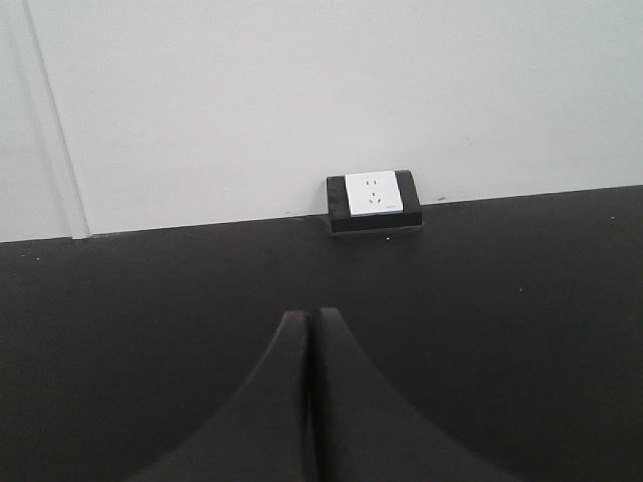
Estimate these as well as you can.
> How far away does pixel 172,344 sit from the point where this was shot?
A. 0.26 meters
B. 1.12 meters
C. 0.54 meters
C
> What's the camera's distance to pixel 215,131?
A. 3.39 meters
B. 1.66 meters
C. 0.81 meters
C
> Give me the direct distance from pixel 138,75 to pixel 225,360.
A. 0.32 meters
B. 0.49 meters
B
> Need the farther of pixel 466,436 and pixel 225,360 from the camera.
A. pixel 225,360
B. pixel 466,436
A
